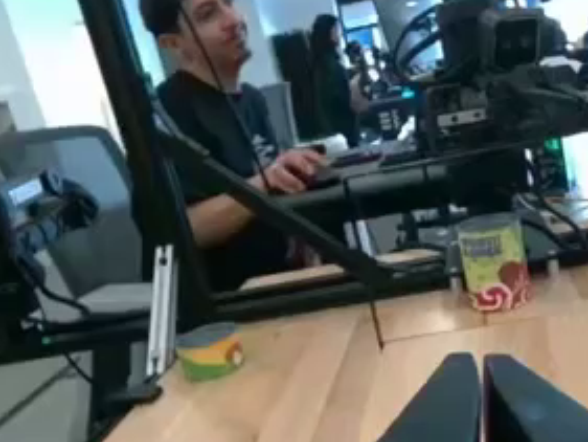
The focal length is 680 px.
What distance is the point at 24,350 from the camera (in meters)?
0.89

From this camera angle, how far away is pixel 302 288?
845 millimetres

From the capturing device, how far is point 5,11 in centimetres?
507.2

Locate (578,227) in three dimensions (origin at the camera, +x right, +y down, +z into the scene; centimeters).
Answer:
(33.1, 0.6, 75.0)

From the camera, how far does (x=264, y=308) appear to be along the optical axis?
81.2cm

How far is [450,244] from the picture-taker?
0.79m

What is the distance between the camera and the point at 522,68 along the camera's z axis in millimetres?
559

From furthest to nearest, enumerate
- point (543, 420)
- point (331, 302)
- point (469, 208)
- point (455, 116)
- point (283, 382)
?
point (331, 302)
point (469, 208)
point (283, 382)
point (455, 116)
point (543, 420)

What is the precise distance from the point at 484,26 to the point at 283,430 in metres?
0.38

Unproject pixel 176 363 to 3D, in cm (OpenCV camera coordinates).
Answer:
(-12.0, 15.2, 74.9)

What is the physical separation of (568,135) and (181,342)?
425 mm

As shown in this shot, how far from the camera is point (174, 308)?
78.5 centimetres

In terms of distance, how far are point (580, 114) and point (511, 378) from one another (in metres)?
0.46

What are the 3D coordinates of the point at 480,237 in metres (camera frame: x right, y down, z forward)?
(0.180, 0.016, 0.641)

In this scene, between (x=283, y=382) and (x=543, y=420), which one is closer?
(x=543, y=420)

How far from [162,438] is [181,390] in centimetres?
9.1

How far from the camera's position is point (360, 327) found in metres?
0.71

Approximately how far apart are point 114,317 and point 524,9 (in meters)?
0.62

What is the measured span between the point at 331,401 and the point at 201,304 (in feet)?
1.00

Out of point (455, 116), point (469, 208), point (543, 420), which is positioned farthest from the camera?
point (469, 208)

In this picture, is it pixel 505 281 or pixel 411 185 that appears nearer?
pixel 505 281

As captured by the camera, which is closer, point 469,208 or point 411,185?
point 469,208

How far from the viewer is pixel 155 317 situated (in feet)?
2.54
